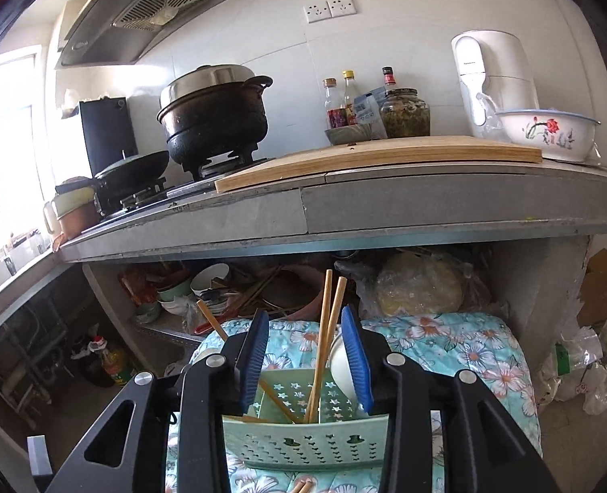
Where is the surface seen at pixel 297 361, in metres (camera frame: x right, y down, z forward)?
(-0.010, 0.186, 0.373)

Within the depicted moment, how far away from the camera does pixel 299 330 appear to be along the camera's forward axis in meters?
0.429

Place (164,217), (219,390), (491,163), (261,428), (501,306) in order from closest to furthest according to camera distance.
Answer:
1. (219,390)
2. (261,428)
3. (491,163)
4. (164,217)
5. (501,306)

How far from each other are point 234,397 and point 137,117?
1.408m

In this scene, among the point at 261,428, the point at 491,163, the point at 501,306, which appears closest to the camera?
the point at 261,428

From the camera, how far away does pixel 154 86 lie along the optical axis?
0.839m

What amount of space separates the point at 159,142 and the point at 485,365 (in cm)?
137.4

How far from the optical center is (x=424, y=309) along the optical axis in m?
0.427

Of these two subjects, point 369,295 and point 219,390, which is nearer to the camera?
point 219,390

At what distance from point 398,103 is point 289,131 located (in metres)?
0.427

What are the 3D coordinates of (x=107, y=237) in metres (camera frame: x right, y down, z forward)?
(-0.473, -0.026, 0.460)

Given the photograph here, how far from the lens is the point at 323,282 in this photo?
66.0cm

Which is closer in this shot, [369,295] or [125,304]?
[369,295]

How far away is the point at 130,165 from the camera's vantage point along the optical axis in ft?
2.039

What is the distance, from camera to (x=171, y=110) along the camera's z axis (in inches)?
17.59

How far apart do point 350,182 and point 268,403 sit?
25.3cm

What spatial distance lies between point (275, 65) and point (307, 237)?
0.748 metres

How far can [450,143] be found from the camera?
250mm

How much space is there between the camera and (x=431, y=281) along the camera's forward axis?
0.444 metres

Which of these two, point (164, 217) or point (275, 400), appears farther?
point (164, 217)

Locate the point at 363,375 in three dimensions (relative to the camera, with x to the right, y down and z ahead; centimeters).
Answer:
(2.0, 4.3, 7.3)

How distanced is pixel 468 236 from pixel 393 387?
28.9 cm

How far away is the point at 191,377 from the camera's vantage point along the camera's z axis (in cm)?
6.5
